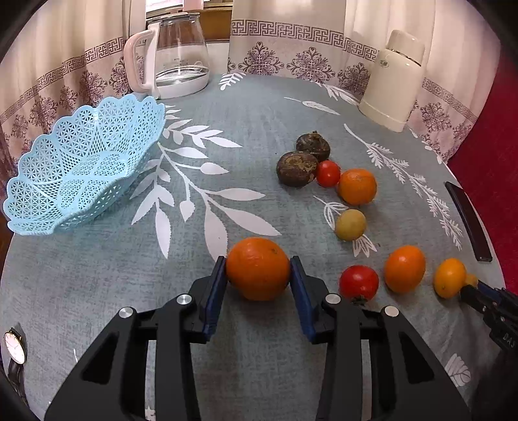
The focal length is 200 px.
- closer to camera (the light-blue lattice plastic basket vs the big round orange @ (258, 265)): big round orange
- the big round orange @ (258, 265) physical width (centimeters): 3.9
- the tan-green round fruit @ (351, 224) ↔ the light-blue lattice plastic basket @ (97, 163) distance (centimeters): 28.4
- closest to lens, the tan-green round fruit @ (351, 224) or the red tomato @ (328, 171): tan-green round fruit
